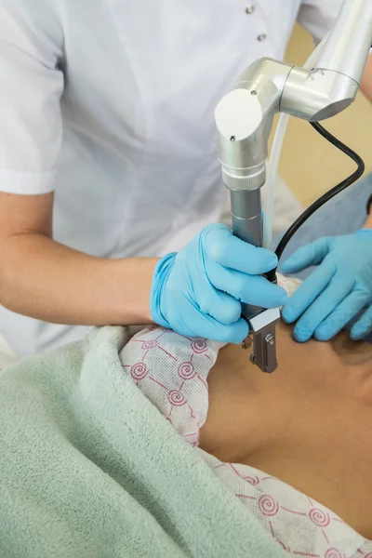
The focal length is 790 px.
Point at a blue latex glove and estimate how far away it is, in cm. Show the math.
Location: (213, 285)
Opposite edges: (151, 308), (276, 263)
Size in pixels = √((276 − 151)² + (308 − 263)²) = 133 px
Physical size ≈ 12.5 cm
Depth = focal length × physical size / size in pixels = 790 × 12.5 / 133 = 74.2 cm
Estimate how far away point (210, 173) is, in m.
0.995
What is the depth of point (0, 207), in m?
0.832
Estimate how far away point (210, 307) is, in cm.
74.6
